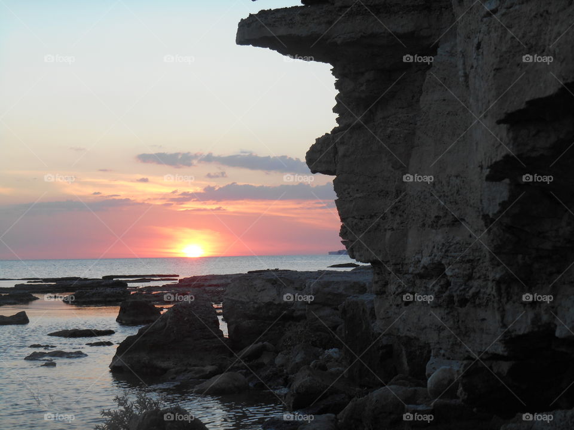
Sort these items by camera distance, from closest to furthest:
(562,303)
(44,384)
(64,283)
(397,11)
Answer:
(562,303) → (397,11) → (44,384) → (64,283)

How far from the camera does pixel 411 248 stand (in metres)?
12.0

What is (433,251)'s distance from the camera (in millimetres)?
11203

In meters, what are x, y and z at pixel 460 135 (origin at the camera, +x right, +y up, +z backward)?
(3.05, 1.41, -10.61)

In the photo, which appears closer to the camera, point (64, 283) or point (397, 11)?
point (397, 11)

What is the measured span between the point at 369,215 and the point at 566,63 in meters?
6.47

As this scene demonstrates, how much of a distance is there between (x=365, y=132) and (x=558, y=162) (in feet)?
18.8

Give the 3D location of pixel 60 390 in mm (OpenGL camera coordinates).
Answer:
(-6616, -5134, -17547)

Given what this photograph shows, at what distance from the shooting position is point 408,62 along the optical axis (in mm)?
12195

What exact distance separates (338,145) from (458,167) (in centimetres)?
359

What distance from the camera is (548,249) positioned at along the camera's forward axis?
29.1ft

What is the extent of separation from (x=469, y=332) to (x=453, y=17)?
577cm

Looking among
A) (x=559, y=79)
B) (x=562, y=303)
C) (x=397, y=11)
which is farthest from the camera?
(x=397, y=11)

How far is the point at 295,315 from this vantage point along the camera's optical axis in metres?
21.6

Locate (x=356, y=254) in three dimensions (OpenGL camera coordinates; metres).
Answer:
(1.52, -0.87, -13.14)

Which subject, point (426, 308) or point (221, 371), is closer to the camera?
point (426, 308)

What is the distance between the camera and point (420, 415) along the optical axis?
406 inches

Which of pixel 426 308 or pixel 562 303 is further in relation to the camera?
pixel 426 308

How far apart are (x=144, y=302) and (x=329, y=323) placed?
1746 centimetres

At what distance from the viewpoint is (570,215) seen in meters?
8.52

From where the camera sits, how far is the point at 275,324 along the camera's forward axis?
846 inches

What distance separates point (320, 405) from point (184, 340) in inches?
318

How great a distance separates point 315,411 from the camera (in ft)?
43.2
